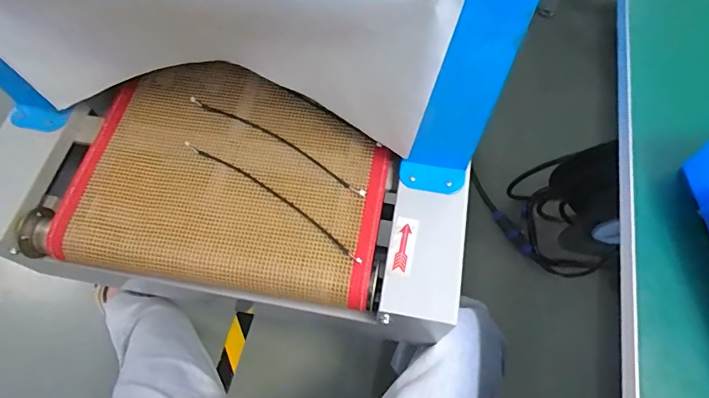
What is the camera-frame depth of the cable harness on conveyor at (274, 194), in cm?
55.8
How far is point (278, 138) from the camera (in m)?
0.588
